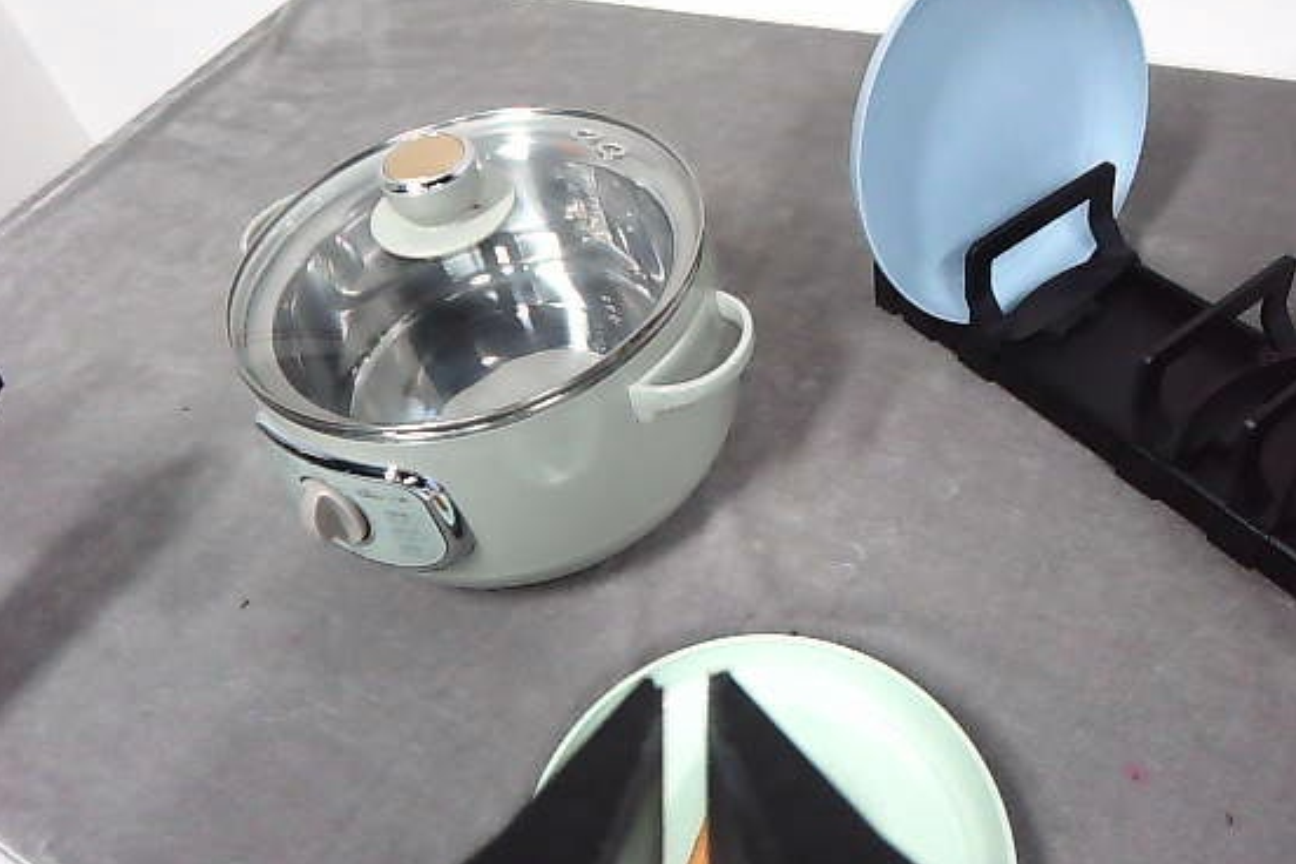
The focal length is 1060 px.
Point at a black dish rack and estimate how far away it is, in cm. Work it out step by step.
Location: (1217, 414)
Opposite edges: (1134, 486), (1295, 263)
Size in the image = sqrt((1295 - 1134)^2 + (486 - 263)^2) = 275 px
Actual size: about 13.2 cm
Depth = focal length * actual size / size in the image = 1060 * 13.2 / 275 = 50.9 cm
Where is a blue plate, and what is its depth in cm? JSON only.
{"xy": [1003, 85], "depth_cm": 58.6}
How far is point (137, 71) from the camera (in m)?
1.393
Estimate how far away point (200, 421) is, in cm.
68.1
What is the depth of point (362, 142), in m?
0.868
